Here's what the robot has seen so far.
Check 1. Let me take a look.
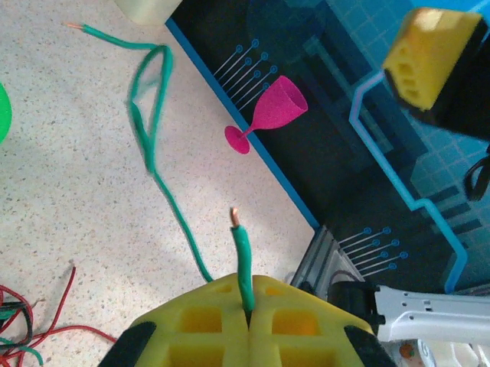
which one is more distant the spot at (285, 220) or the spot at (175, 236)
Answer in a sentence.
Comparing the spot at (285, 220) with the spot at (175, 236), the object at greater depth is the spot at (285, 220).
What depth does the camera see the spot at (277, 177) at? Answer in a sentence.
From the viewpoint of this photo, the spot at (277, 177) is 731 millimeters away.
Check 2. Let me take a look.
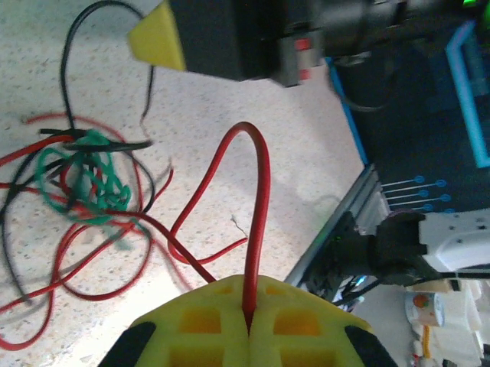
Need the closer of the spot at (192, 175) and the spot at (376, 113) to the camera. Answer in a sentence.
Between the spot at (376, 113) and the spot at (192, 175), the nearer to the camera turns out to be the spot at (192, 175).
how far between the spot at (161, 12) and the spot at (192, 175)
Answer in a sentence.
From the spot at (161, 12) to the spot at (192, 175) it is 178 millimeters.
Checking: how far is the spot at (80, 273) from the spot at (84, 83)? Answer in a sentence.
Measured in 3D, the distance from the spot at (80, 273) to the spot at (84, 83) is 152 millimeters.
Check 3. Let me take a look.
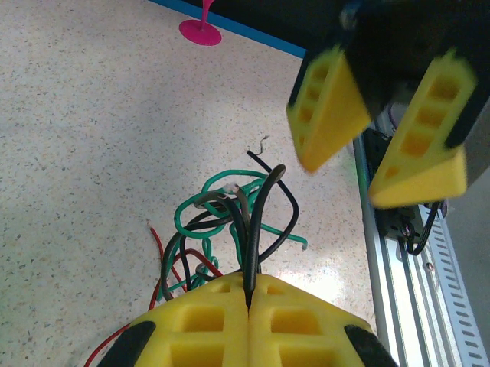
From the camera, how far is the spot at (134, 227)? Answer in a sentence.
The estimated depth of the spot at (134, 227) from the camera is 293 millimeters.
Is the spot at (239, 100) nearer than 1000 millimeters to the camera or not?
Yes.
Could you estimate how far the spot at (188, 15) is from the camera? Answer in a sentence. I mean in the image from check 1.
Looking through the camera, the spot at (188, 15) is about 734 millimeters away.
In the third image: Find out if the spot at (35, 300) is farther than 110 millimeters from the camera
Yes.
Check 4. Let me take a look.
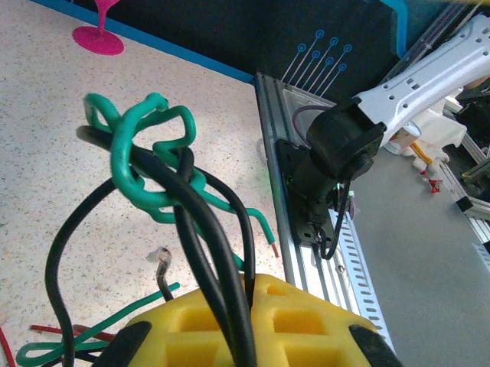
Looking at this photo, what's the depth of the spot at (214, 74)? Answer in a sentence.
Measured from the camera, the spot at (214, 74) is 572 millimeters away.
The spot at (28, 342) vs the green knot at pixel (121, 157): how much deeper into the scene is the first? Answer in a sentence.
The depth of the spot at (28, 342) minus the depth of the green knot at pixel (121, 157) comes out to 155 millimeters.
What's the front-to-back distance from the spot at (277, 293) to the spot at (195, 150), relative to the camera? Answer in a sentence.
Compared with the spot at (277, 293), the spot at (195, 150) is farther from the lens by 341 millimeters.
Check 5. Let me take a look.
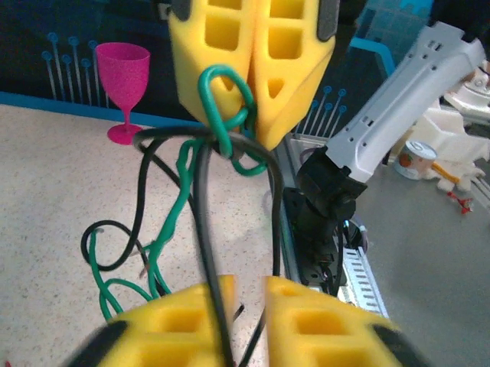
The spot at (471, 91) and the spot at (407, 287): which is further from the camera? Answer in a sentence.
Checking the spot at (471, 91) against the spot at (407, 287), the farther from the camera turns out to be the spot at (471, 91).
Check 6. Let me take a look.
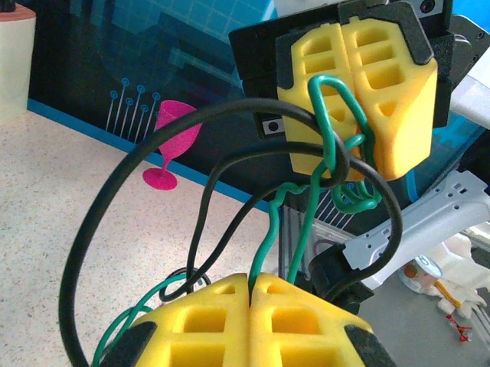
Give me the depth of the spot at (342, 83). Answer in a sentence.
By my estimate, the spot at (342, 83) is 83 millimeters from the camera.
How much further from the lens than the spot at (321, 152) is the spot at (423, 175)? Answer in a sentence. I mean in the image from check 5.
The spot at (423, 175) is more remote from the camera than the spot at (321, 152) by 291 millimeters.
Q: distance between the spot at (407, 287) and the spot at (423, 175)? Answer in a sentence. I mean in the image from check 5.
The straight-line distance between the spot at (407, 287) and the spot at (423, 175) is 345 millimeters.
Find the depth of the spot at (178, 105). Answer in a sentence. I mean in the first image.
The spot at (178, 105) sits 586 millimeters from the camera.
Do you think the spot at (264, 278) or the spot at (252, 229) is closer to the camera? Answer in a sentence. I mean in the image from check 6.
When the spot at (264, 278) and the spot at (252, 229) are compared by distance to the camera, the closer is the spot at (264, 278).
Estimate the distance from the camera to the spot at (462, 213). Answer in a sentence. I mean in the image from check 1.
The camera sees the spot at (462, 213) at a depth of 622 millimeters.
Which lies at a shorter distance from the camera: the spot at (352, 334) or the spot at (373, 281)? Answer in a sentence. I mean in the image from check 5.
Looking at the spot at (352, 334) and the spot at (373, 281), the camera sits closer to the spot at (352, 334).
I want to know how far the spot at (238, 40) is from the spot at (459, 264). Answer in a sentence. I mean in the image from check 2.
Measured in 3D, the distance from the spot at (238, 40) to the spot at (459, 264) is 375 millimeters.
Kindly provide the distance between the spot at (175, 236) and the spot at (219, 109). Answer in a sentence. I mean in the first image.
The distance separating the spot at (175, 236) and the spot at (219, 109) is roughly 361 millimeters.
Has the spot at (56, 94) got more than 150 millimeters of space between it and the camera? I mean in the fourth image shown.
Yes.
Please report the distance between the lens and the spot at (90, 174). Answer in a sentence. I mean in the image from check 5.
The spot at (90, 174) is at a depth of 499 millimeters.
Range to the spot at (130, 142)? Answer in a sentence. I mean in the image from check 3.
The distance between the lens and the spot at (130, 142) is 349 millimeters.
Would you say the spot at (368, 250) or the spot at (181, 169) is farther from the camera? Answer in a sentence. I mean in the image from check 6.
Looking at the spot at (368, 250) and the spot at (181, 169), the one further back is the spot at (181, 169).
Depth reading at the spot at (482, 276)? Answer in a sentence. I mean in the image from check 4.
The distance between the lens and the spot at (482, 276) is 548 millimeters.
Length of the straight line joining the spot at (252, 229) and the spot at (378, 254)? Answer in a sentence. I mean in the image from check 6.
From the spot at (252, 229) to the spot at (378, 254) it is 288 millimeters.
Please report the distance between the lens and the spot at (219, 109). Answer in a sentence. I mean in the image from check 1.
Measured from the camera, the spot at (219, 109) is 687 millimeters away.
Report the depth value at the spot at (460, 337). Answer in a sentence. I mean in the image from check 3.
The spot at (460, 337) has a depth from the camera of 336 millimeters.
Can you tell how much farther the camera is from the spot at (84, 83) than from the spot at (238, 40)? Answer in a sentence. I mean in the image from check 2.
Compared with the spot at (238, 40), the spot at (84, 83) is farther from the lens by 85 millimeters.
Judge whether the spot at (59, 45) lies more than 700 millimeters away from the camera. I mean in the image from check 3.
No.
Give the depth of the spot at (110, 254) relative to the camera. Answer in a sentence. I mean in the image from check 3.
The spot at (110, 254) appears at a camera distance of 272 millimeters.
